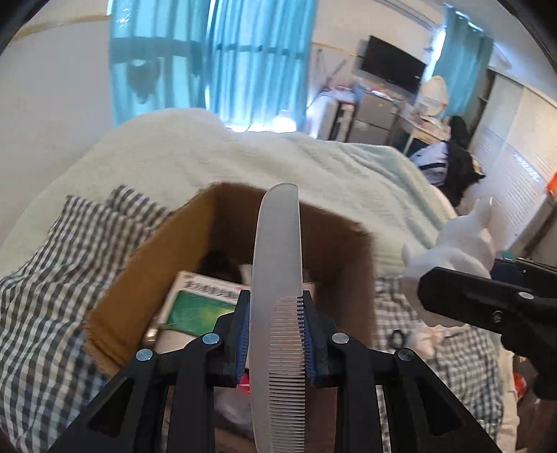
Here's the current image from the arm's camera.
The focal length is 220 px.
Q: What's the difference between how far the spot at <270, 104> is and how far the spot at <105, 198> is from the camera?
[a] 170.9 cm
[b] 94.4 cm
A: a
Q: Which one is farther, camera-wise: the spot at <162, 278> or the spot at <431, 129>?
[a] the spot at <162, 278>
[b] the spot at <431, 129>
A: b
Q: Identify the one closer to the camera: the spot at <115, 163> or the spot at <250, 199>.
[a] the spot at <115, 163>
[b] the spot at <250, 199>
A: b
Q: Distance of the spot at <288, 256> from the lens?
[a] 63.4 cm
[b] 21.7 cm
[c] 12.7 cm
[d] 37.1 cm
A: c
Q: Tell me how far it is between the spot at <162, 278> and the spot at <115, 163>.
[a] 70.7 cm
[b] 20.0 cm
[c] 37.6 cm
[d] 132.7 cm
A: c
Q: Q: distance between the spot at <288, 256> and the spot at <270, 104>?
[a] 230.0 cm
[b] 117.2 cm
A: a
